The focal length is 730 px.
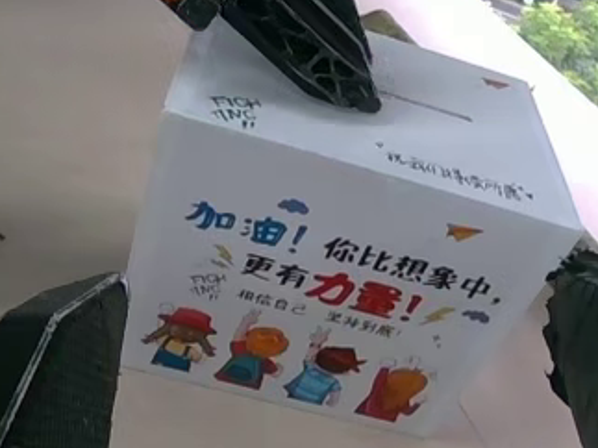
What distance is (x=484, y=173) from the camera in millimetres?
308

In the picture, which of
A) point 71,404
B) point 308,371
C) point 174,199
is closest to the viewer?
point 71,404

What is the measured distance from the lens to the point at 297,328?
337 millimetres

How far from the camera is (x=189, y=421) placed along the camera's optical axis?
0.35 metres

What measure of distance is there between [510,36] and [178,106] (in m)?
0.68

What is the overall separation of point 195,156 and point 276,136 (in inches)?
1.31

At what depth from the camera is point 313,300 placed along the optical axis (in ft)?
1.07

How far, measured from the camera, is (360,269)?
31.7 cm

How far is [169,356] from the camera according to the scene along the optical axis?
1.149 feet

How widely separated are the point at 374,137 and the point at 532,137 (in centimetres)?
8.8

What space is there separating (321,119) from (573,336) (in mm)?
212

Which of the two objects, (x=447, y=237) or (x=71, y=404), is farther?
(x=447, y=237)

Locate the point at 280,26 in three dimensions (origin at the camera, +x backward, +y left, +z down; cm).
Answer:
(-29.1, 0.8, -7.8)

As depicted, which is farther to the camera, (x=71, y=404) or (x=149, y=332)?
(x=149, y=332)

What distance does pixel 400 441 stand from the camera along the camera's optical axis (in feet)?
1.26

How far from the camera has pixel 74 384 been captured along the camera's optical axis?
79mm

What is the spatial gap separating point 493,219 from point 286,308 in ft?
0.32

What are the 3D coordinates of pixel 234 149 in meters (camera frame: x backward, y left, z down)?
(-0.283, 0.025, -0.029)

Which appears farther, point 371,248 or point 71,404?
point 371,248

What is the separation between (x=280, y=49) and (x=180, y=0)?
0.143ft

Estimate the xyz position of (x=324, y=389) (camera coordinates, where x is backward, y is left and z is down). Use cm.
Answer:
(-36.1, -1.3, 8.2)

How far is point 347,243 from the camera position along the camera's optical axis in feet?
1.01

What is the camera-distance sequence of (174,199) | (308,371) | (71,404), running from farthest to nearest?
1. (308,371)
2. (174,199)
3. (71,404)
